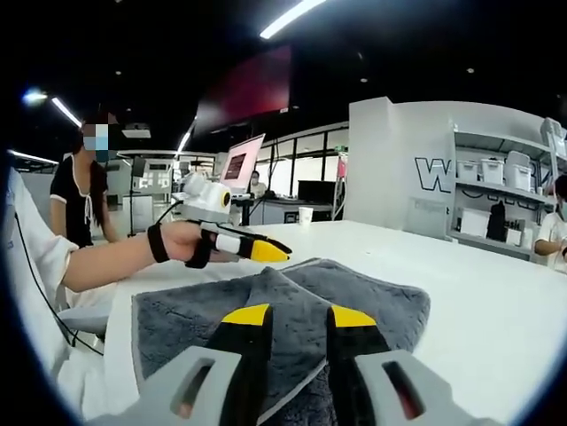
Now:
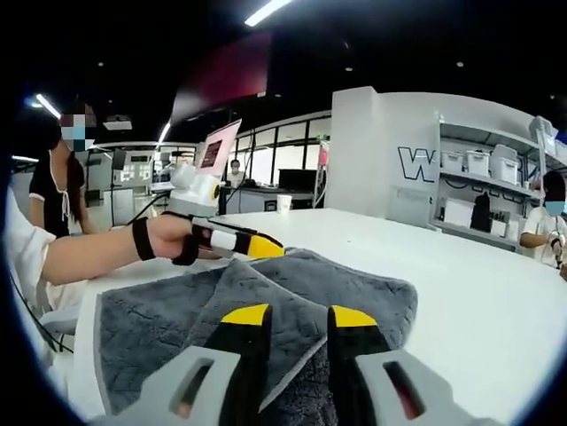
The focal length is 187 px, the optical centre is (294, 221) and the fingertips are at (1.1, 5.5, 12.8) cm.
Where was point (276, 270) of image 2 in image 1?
[304, 278]
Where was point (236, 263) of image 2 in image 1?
[269, 270]
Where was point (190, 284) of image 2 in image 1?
[224, 288]
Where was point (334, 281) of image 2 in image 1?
[355, 288]
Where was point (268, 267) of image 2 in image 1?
[297, 275]
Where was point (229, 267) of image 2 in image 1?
[263, 274]
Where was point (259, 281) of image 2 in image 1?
[290, 287]
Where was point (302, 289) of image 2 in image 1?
[328, 295]
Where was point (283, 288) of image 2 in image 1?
[312, 294]
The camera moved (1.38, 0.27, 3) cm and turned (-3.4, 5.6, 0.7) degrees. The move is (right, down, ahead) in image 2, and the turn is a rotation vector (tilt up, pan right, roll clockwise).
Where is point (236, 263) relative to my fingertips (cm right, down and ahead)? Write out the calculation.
Same point in image 1: (269, 270)
Lens distortion: too large to triangulate
Estimated depth ≈ 22.2 cm
Right of the camera ≈ -7.3 cm
Down from the camera ≈ 5.1 cm
From the fingertips = (right, down, depth) - fingertips = (-7.3, 5.1, 22.2) - (1.1, 5.5, 12.8) = (-8.4, -0.4, 9.4) cm
Between the fingers? no
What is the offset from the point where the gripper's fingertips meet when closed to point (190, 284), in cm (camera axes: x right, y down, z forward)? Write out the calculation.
Same point in image 1: (224, 288)
Lens distortion: too large to triangulate
Estimated depth ≈ 20.5 cm
Right of the camera ≈ -13.5 cm
Down from the camera ≈ 8.1 cm
From the fingertips = (right, down, depth) - fingertips = (-13.5, 8.1, 20.5) - (1.1, 5.5, 12.8) = (-14.6, 2.6, 7.7) cm
Between the fingers? no
